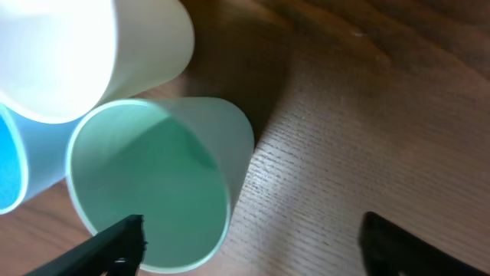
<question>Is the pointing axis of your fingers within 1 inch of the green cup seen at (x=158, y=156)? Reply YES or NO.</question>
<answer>NO</answer>
